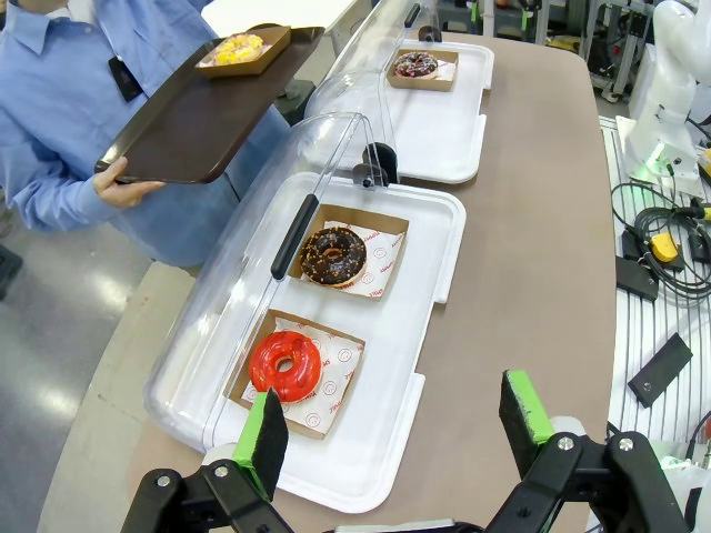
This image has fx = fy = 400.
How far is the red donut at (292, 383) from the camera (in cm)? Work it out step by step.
Real span ≈ 8.9 cm
Edge pixels: (254, 351), (319, 379)
Span in the image = √((319 − 254)² + (379 − 351)²) = 71 px
Depth = focal length × real span ÷ span in the image = 400 × 8.9 ÷ 71 = 50.1 cm
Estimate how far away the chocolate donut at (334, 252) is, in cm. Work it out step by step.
Real span ≈ 9.2 cm
Edge pixels: (310, 279), (355, 234)
Span in the image = √((355 − 310)² + (279 − 234)²) = 64 px
Depth = focal length × real span ÷ span in the image = 400 × 9.2 ÷ 64 = 57.5 cm
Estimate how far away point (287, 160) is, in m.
0.55
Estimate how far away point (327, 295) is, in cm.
54.7
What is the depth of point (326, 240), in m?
0.57
